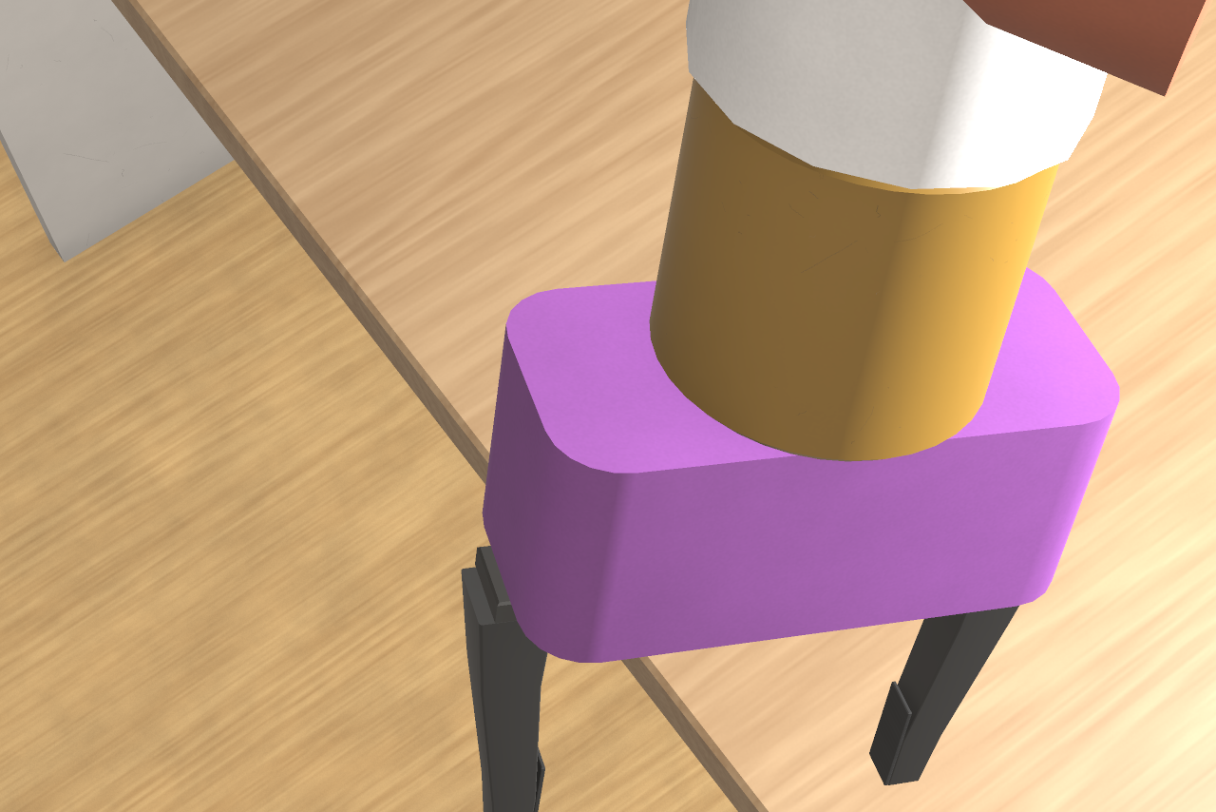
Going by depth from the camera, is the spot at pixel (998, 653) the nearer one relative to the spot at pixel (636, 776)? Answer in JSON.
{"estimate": true}

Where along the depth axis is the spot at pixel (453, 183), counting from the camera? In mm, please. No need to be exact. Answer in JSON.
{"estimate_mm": 743}

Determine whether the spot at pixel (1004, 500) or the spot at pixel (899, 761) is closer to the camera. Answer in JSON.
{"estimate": "spot at pixel (1004, 500)"}

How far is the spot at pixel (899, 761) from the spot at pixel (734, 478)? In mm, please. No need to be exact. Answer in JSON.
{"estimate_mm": 145}

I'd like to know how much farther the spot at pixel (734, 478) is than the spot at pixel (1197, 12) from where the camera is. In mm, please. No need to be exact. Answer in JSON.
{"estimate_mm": 96}

